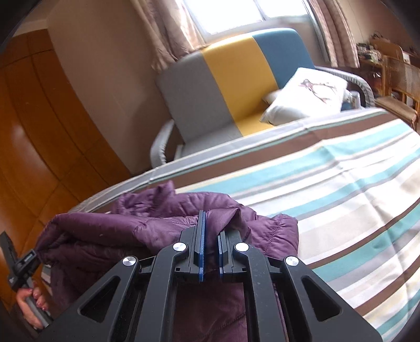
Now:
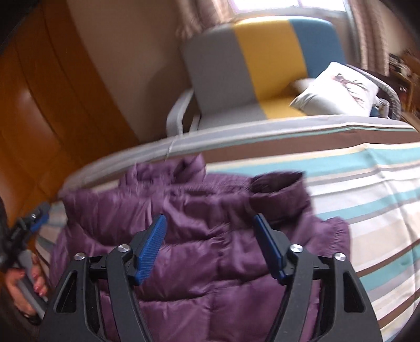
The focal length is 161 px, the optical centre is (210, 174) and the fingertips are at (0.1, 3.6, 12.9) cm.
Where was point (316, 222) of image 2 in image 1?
[257, 220]
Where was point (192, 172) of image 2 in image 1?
[165, 195]
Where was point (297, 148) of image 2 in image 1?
[255, 160]
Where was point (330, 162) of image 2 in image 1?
[284, 167]
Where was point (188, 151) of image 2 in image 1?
[165, 178]
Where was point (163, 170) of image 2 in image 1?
[145, 196]
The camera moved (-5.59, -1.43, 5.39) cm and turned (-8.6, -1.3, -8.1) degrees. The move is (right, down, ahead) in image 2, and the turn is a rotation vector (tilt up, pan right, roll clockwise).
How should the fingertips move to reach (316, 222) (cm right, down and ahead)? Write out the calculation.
Same point in image 1: (257, 220)
Lens distortion: too large to triangulate
Depth by eye ≈ 14.3 cm
Right of the camera ≈ 11.6 cm
Down from the camera ≈ 5.2 cm
From the fingertips = (right, down, depth) - fingertips = (11.6, 5.2, 14.3) - (0.1, 3.6, 12.9) = (11.5, 1.6, 1.4) cm
Between the fingers? no
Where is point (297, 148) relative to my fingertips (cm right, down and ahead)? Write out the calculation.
Same point in image 1: (255, 160)
Lens distortion: too large to triangulate
Depth by eye ≈ 27.2 cm
Right of the camera ≈ 16.5 cm
Down from the camera ≈ -5.0 cm
From the fingertips = (right, down, depth) - fingertips = (16.5, -5.0, 27.2) - (0.1, 3.6, 12.9) = (16.4, -8.6, 14.3) cm
Between the fingers? no
